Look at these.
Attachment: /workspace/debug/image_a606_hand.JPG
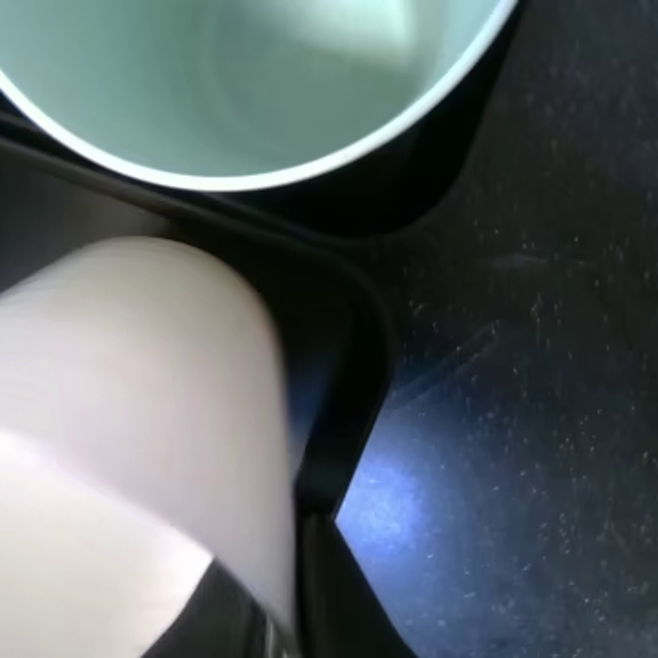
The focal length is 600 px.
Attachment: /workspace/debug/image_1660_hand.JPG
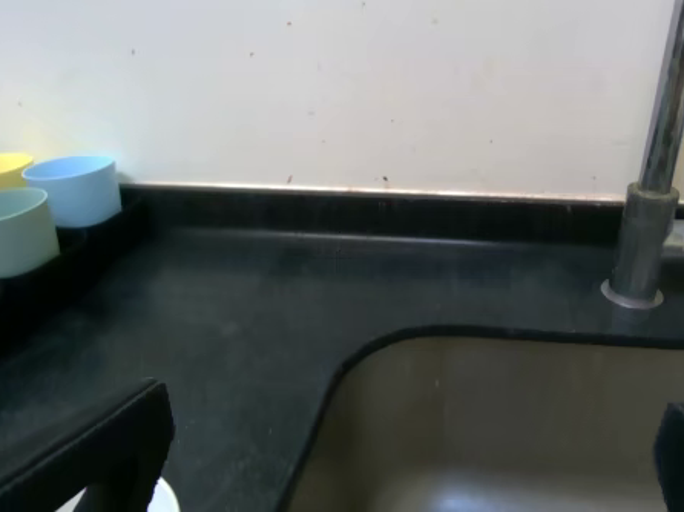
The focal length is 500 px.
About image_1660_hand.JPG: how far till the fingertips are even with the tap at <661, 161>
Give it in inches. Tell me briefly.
10.9 inches ahead.
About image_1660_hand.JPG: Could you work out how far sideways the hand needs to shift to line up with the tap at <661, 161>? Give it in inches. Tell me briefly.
Roughly 6.8 inches right for the tap at <661, 161>.
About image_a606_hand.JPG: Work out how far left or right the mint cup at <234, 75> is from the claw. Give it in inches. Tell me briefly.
Estimate: 0.6 inches left.
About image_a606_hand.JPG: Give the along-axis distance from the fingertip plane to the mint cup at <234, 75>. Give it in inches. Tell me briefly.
3.6 inches from the fingertips.
